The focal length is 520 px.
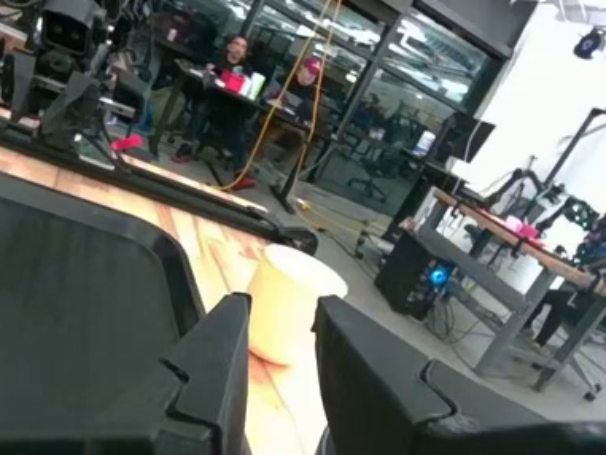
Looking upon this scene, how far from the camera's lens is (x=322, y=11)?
12.990ft

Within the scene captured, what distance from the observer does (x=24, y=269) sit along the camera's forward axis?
0.418 meters

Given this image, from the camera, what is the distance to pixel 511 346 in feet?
9.684

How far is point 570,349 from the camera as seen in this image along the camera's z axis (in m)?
2.973

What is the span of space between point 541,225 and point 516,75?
1.818 metres

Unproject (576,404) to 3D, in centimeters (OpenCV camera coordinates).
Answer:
(153.6, 100.7, 308.6)

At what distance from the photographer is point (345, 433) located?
0.087m

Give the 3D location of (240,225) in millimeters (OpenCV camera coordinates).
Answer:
(-98, -4, 794)

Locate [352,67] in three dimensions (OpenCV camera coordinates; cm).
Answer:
(37.1, -125.0, 414.8)

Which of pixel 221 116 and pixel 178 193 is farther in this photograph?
pixel 221 116

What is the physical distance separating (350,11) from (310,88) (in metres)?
0.758

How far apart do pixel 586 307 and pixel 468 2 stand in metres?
2.664

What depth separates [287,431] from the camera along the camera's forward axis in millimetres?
423

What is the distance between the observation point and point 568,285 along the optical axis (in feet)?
9.439

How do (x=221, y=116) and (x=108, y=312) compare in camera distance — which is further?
(x=221, y=116)

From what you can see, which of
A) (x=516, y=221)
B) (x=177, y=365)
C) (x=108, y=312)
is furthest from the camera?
(x=516, y=221)

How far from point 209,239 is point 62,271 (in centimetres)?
26.7

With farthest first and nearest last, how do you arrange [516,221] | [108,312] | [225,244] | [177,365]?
[516,221] > [225,244] > [108,312] > [177,365]

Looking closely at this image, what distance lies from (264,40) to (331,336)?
3.984 m

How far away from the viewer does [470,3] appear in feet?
14.276

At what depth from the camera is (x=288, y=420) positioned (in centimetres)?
43.4

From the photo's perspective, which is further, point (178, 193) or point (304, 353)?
point (178, 193)

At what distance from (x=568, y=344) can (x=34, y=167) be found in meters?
3.035
